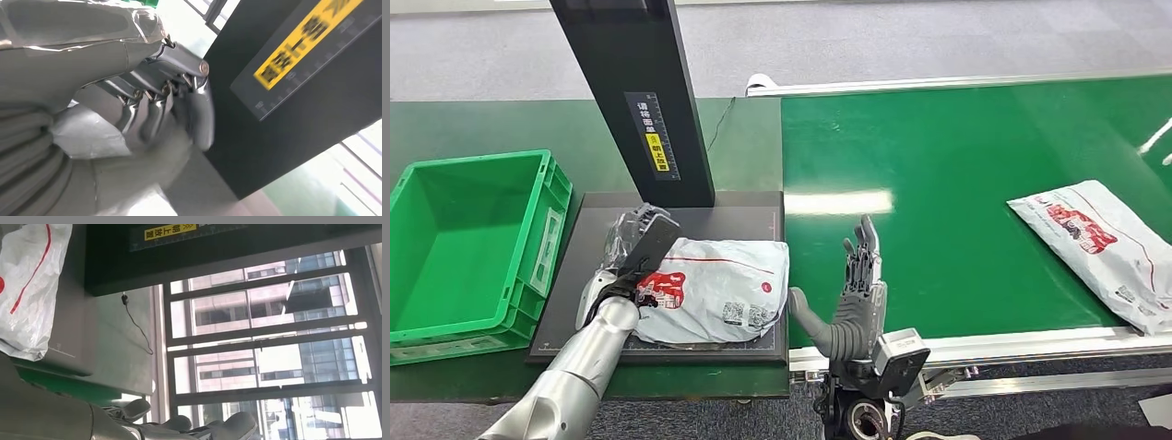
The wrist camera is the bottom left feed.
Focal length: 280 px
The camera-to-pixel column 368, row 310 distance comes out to 2.63 m.
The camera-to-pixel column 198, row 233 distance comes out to 0.47 m.
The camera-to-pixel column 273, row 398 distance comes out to 2.72 m.
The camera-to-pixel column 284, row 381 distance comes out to 2.72 m.
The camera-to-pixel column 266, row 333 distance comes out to 2.91 m.
